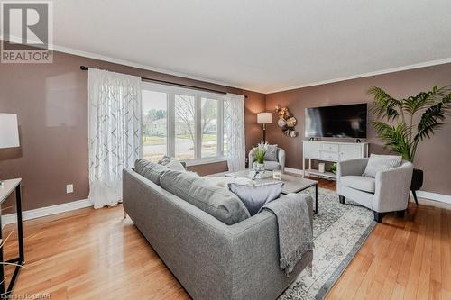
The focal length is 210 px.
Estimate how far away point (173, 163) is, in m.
2.866
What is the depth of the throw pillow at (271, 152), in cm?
481.2
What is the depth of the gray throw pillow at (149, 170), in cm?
231.2
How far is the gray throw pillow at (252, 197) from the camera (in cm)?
149.0
